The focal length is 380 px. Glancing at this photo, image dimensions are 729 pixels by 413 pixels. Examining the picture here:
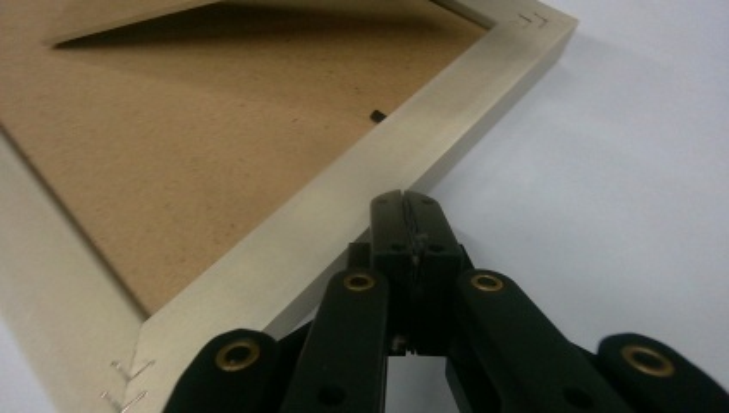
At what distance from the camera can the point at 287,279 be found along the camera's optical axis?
9.6 centimetres

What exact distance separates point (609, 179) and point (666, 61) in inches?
3.04

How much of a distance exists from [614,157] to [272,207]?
12.8cm

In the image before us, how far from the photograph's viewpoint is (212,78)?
17.6 centimetres

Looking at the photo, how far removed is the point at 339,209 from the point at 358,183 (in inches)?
0.48

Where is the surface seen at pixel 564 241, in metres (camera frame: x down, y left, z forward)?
(0.012, -0.067, 0.124)

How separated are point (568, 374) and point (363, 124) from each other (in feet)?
0.41

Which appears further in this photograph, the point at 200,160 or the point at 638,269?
the point at 200,160

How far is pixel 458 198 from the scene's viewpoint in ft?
0.43

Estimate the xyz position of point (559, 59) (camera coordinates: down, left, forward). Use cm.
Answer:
(-6.7, -9.0, 17.0)

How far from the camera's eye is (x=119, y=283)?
0.11 meters

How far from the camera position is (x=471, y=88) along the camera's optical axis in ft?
0.49

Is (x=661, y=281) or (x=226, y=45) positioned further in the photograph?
(x=226, y=45)

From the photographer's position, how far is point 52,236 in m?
0.11

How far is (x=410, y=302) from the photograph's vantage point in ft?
0.26

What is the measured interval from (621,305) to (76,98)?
23.5cm

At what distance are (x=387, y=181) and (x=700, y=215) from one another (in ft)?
0.36

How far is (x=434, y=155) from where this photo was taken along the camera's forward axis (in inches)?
4.86

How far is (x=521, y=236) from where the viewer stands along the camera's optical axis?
0.12m

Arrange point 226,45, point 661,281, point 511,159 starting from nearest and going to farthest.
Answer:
point 661,281, point 511,159, point 226,45

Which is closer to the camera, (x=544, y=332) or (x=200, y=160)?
(x=544, y=332)

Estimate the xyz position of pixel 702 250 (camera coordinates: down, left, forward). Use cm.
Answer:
(1.5, -11.2, 12.2)

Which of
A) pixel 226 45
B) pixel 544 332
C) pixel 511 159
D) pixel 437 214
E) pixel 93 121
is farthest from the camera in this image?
pixel 226 45
